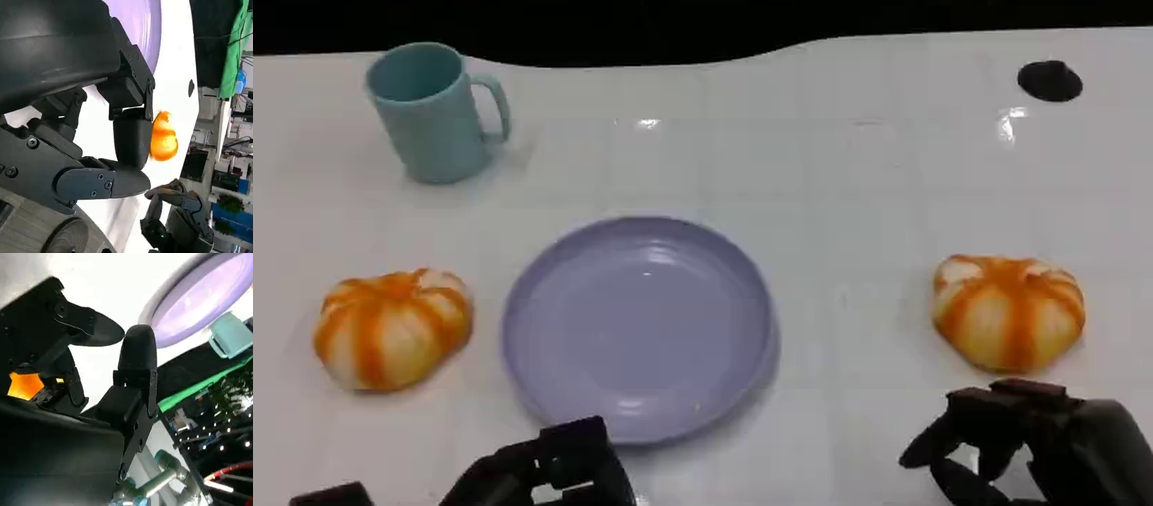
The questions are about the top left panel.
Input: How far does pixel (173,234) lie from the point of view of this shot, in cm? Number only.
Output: 25.3
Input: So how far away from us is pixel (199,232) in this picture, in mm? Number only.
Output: 228
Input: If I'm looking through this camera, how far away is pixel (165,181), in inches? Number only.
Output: 22.0
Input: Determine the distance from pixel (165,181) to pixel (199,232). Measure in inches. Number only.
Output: 13.1
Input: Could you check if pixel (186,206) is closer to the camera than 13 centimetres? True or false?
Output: false
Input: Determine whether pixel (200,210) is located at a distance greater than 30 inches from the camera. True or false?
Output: false
